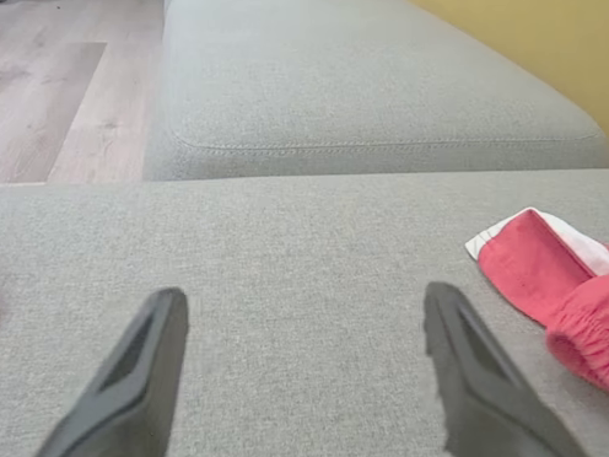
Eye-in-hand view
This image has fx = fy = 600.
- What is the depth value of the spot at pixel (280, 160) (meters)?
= 0.648
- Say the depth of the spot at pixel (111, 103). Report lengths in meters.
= 1.740
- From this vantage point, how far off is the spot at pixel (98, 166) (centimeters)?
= 136.7
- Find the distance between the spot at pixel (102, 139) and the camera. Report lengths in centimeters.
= 151.0
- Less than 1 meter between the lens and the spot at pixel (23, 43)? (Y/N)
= N
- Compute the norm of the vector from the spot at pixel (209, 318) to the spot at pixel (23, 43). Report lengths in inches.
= 91.6
